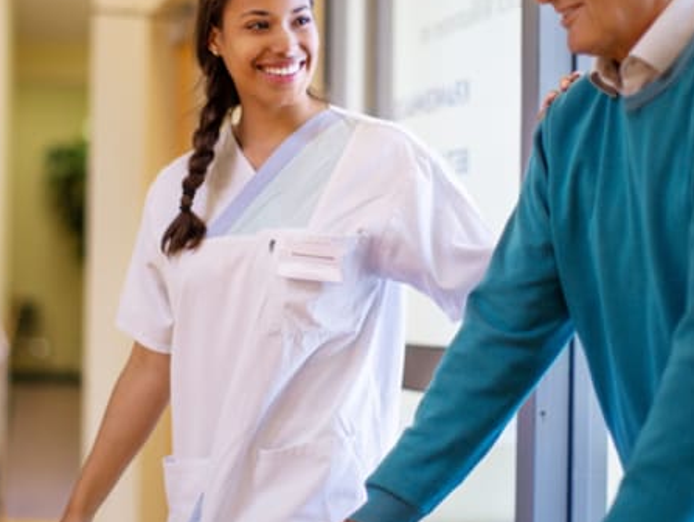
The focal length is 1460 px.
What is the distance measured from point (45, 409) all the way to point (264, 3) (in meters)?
10.4

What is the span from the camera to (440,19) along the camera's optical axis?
9.52 ft

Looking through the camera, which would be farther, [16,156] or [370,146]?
[16,156]

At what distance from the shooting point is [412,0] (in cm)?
304

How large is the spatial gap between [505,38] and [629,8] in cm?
122

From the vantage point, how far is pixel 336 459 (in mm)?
1956

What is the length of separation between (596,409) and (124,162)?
3003 millimetres

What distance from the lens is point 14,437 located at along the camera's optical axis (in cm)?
1017

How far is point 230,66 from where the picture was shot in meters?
2.07

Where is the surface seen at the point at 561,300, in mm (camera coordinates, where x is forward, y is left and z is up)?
(1524, -224, -41)

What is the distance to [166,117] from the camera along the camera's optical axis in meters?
4.76

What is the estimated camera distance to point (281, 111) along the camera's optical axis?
2080 millimetres

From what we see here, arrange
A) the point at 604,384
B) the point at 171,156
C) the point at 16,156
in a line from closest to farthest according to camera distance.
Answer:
the point at 604,384 < the point at 171,156 < the point at 16,156

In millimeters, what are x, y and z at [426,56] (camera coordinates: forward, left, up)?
(2967, -162, 418)

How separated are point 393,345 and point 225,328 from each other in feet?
0.78

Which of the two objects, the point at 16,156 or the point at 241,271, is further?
the point at 16,156

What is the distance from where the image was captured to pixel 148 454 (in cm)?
424

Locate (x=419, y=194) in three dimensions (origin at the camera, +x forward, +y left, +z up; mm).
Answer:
(1974, -99, 89)

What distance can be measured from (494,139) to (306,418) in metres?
0.82

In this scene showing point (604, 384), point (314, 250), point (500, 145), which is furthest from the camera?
point (500, 145)

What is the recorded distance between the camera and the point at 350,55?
321 centimetres

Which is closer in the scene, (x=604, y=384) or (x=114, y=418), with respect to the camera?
(x=604, y=384)

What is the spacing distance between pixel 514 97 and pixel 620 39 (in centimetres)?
115
